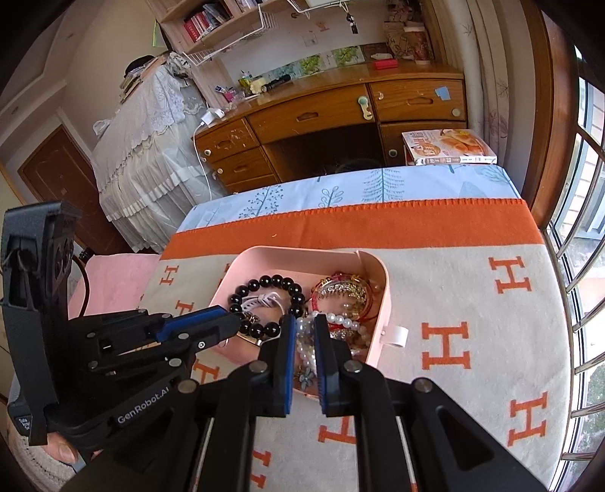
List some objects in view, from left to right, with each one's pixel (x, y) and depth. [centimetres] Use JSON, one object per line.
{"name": "wooden desk", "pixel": [304, 127], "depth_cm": 78.6}
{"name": "pink plastic box", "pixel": [307, 267], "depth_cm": 25.7}
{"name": "white pearl bracelet", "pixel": [332, 318], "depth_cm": 18.9}
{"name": "red bracelet", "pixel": [339, 283], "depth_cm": 23.3}
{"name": "book", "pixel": [444, 146], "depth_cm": 47.1}

